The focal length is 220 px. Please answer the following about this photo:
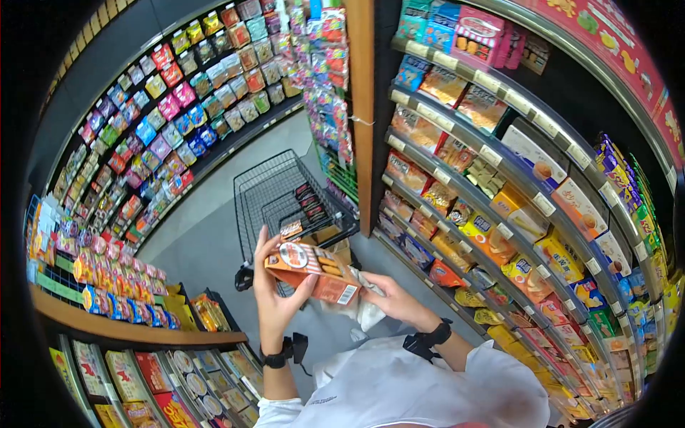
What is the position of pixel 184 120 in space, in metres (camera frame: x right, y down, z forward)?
(-1.696, -0.970, 1.475)

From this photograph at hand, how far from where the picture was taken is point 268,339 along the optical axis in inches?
11.78

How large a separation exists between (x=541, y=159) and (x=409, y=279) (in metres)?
1.345

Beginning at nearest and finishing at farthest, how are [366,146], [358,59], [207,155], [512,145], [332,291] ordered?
[332,291]
[512,145]
[358,59]
[366,146]
[207,155]

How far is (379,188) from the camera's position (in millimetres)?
1138

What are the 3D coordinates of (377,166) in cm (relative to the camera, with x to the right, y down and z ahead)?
(9.2, -24.2, 98.1)

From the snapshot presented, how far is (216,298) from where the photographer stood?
1.422 metres

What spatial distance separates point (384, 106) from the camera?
0.682 m

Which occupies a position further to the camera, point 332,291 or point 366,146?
point 366,146

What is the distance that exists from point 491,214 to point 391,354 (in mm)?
558

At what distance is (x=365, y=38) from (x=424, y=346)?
0.746 metres

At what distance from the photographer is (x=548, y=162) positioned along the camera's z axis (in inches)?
15.00

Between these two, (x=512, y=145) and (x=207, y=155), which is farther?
(x=207, y=155)

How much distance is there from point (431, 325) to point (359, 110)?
0.686 meters

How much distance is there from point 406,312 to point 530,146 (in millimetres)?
502

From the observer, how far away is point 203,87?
1.394 meters

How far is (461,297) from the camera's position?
1269mm

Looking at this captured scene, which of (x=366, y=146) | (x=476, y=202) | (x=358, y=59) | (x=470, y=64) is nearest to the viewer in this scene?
(x=470, y=64)

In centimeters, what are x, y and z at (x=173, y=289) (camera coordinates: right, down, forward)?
(-112.8, 43.2, 93.2)

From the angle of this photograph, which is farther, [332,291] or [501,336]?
[501,336]

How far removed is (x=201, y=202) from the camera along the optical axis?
1760 millimetres

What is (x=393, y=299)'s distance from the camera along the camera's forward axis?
1.153ft

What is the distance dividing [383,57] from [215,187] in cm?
199.0
